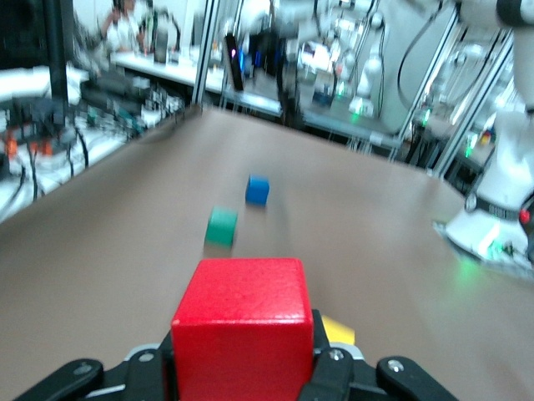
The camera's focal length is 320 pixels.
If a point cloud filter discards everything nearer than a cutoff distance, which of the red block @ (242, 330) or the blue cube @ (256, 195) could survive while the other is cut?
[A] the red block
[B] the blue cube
[B] the blue cube
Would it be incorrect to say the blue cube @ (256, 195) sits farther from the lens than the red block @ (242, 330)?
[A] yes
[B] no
[B] no
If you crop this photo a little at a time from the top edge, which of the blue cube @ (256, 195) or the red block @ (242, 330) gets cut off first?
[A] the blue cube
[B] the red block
[A] the blue cube
